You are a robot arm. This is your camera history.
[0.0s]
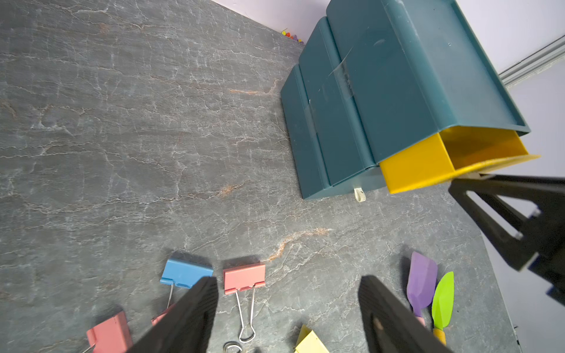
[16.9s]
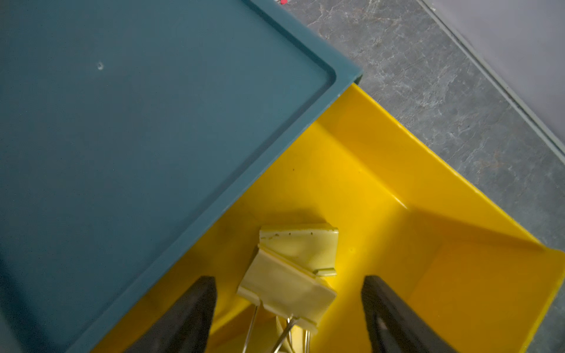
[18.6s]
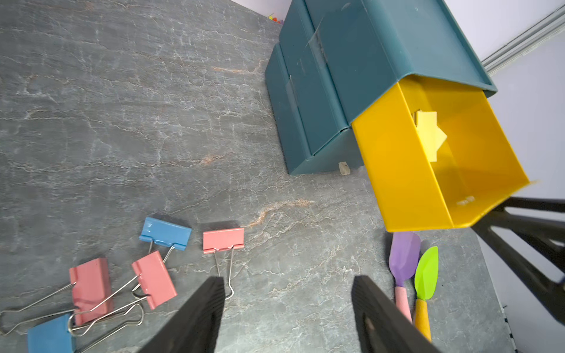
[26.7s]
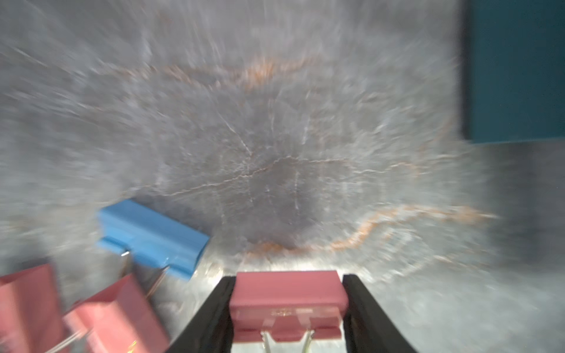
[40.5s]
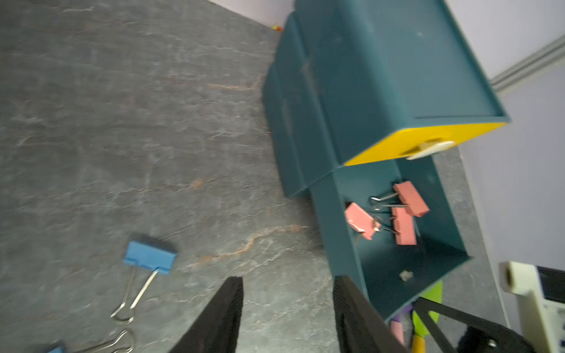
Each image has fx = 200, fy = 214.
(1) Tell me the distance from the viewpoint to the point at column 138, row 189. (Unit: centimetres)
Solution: 26.4 cm
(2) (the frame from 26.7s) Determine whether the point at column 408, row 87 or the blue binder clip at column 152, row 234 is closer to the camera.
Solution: the blue binder clip at column 152, row 234
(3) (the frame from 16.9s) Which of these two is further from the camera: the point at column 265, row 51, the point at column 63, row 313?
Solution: the point at column 265, row 51
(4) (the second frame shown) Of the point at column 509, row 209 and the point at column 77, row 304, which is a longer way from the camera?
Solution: the point at column 509, row 209
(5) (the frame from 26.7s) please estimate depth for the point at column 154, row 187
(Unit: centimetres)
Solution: 11.5 cm
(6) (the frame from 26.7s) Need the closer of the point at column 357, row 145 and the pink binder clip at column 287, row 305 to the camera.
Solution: the pink binder clip at column 287, row 305
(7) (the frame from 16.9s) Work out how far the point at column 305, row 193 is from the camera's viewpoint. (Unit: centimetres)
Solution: 14.7 cm
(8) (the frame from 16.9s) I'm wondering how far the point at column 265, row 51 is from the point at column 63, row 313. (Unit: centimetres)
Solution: 13.8 cm
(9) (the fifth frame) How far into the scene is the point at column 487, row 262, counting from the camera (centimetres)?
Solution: 48.4 cm
